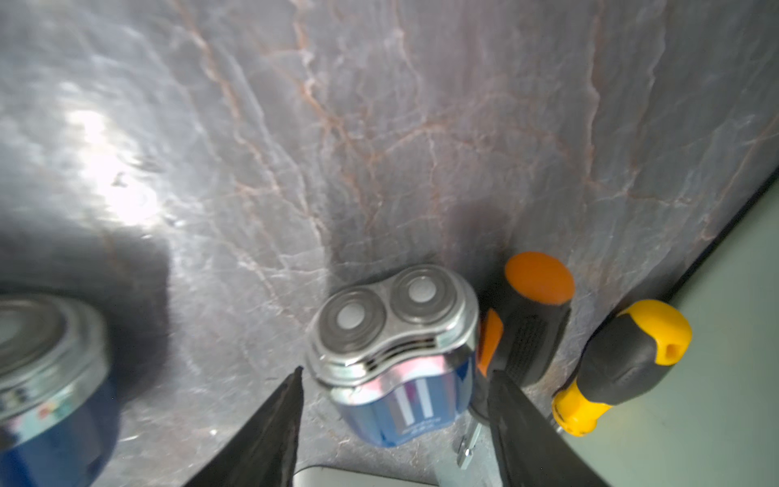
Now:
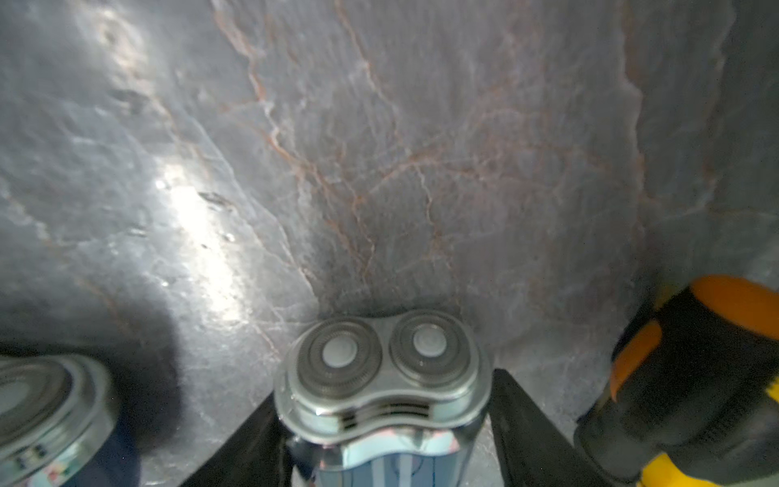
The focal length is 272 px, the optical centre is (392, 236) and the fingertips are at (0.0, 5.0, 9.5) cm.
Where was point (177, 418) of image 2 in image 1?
[160, 368]
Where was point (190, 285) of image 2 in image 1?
[199, 227]
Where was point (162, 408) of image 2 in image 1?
[145, 357]
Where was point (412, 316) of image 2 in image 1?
[405, 273]
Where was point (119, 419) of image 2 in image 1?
[112, 364]
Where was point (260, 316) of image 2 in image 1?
[265, 262]
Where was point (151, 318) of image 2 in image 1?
[150, 260]
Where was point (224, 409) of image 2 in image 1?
[213, 357]
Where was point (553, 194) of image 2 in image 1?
[528, 170]
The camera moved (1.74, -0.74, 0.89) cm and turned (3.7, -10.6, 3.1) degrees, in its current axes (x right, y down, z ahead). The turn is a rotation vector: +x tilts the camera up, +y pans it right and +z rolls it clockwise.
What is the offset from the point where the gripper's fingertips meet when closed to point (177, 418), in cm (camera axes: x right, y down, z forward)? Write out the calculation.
Match in image 1: (160, 368)
Lens distortion: small
With the camera's turn undone = (160, 368) rotated by (-3.7, 10.6, -3.1) degrees = (237, 382)
Parallax in x = 237 − 177 = 60 px
Pixels from centre = 237 − 392 = -155 px
Depth = (focal length × move right − pixels from centre × move ahead) / parallax = (272 × 1.74 − (-155) × 0.89) / 60 = (473.28 − (-137.95)) / 60 = 611.23 / 60 = 10.2 cm
Right of the camera ≈ -8.1 cm
Down from the camera ≈ 6.4 cm
From the fingertips = (right, down, depth) − fingertips = (-8.1, 6.4, 10.2) − (0.0, 5.0, 9.5) = (-8.1, 1.4, 0.7) cm
Between the fingers? no
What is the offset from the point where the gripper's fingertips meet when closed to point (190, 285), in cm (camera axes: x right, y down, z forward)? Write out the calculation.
Match in image 1: (199, 227)
Lens distortion: small
With the camera's turn undone = (199, 227) rotated by (-3.7, 10.6, -3.1) degrees = (267, 253)
Parallax in x = 267 − 190 = 77 px
Pixels from centre = 267 − 392 = -125 px
Depth = (focal length × move right − pixels from centre × move ahead) / parallax = (272 × 1.74 − (-125) × 0.89) / 77 = (473.28 − (-111.25)) / 77 = 584.53 / 77 = 7.6 cm
Right of the camera = (x − centre x) × depth / focal length = (190 − 392) × 7.6 / 272 = -5.6 cm
Down from the camera = (y − centre y) × depth / focal length = (285 − 236) × 7.6 / 272 = 1.4 cm
From the fingertips = (right, down, depth) − fingertips = (-5.6, 1.4, 7.6) − (0.0, 5.0, 9.5) = (-5.6, -3.6, -1.9) cm
Between the fingers? no
